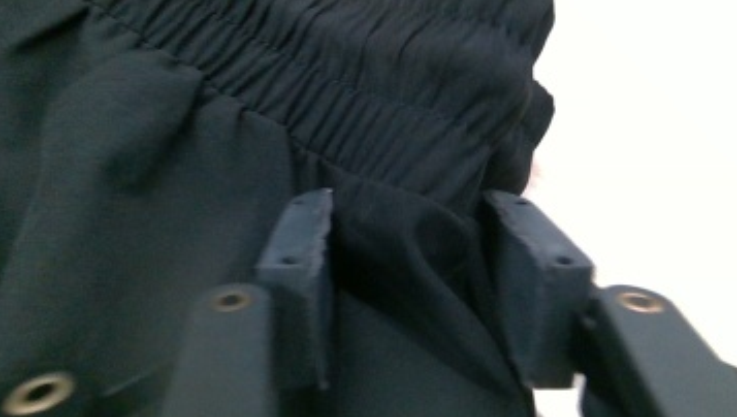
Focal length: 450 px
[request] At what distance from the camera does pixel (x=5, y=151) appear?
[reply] I'd say 142 millimetres.
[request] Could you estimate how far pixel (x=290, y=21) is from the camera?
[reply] Its depth is about 130 millimetres.
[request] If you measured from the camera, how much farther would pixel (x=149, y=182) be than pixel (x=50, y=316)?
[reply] Approximately 24 millimetres.
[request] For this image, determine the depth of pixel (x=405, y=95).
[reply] Roughly 116 millimetres from the viewpoint.
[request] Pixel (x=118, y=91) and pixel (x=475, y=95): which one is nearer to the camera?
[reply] Pixel (x=475, y=95) is closest.
